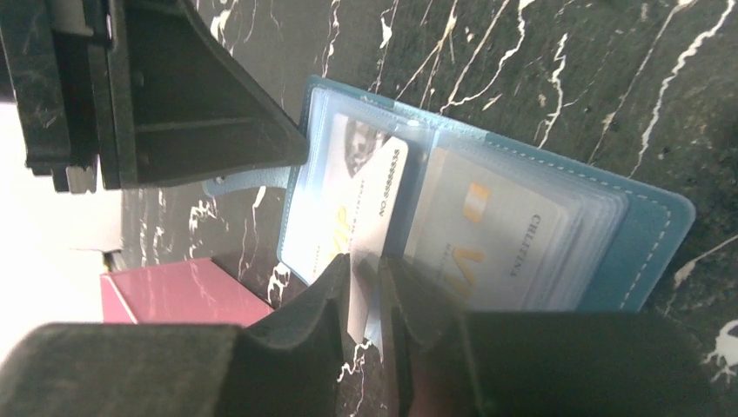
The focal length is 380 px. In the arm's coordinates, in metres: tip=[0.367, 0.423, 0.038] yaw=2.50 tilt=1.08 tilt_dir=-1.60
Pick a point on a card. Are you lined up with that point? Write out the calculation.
Card: pixel (487, 228)
Where the gripper would land if it went straight down: (356, 255)
Error right in the image ≈ 0.055 m
Error up in the image ≈ 0.015 m
Image right, in the arm's axes = (cos(yaw), sin(yaw)) = (cos(2.50), sin(2.50)) = (-0.801, 0.598)
Image up, in the arm's axes = (-sin(yaw), cos(yaw)) = (-0.598, -0.801)
Move = error right · image right + error up · image up = 0.055 · (-0.801, 0.598) + 0.015 · (-0.598, -0.801) = (-0.053, 0.021) m
Target = tip + move = (0.367, 0.423) + (-0.053, 0.021) = (0.314, 0.444) m
Distance to move = √((-0.053)² + 0.021²) = 0.057 m
Lined up (within 0.02 m)? 0.057 ≥ 0.02, so no
